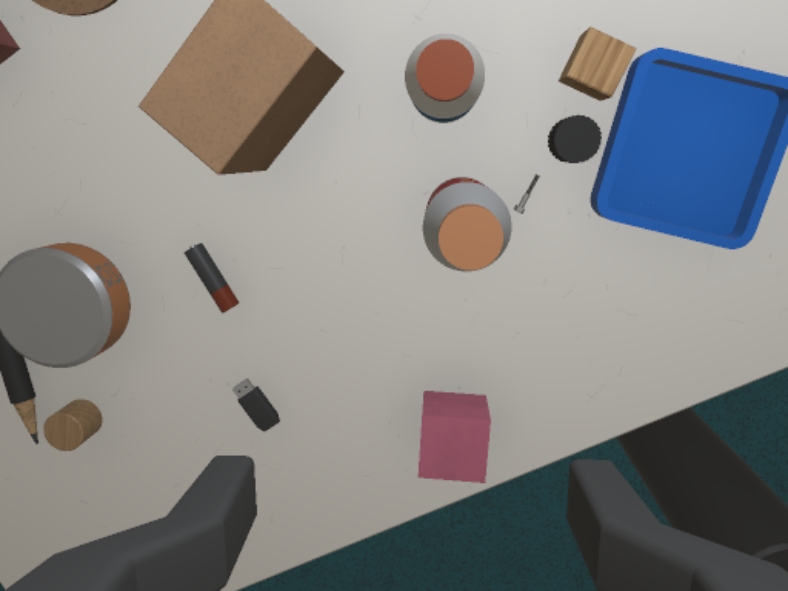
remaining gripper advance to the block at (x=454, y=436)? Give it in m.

0.266m

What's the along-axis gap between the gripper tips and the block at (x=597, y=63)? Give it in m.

0.280m

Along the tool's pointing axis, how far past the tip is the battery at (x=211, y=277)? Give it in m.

0.306m

